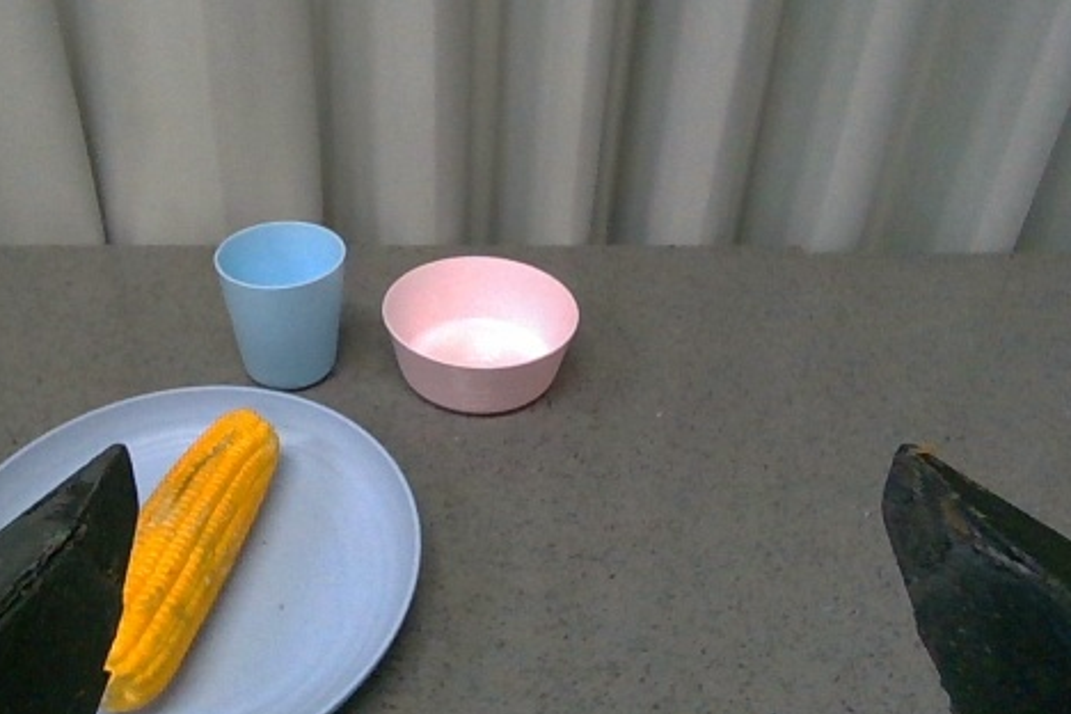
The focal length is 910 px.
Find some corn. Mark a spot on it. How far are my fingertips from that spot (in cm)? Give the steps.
Where the fingertips would meet: at (489, 469), depth ~ 10.0 cm
Corn: at (200, 511), depth ~ 41.0 cm
Ahead = object depth - fingertip depth = 41.0 - 10.0 = 31.0 cm
Right of the fingertips ~ -10.6 cm
Down from the fingertips ~ 8.9 cm
Straight-line distance = sqrt(ahead**2 + right**2 + down**2) = sqrt(31.0**2 + (-10.6)**2 + 8.9**2) = 33.9 cm
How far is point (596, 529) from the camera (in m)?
0.463
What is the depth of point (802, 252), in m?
0.714
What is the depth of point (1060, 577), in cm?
7.6
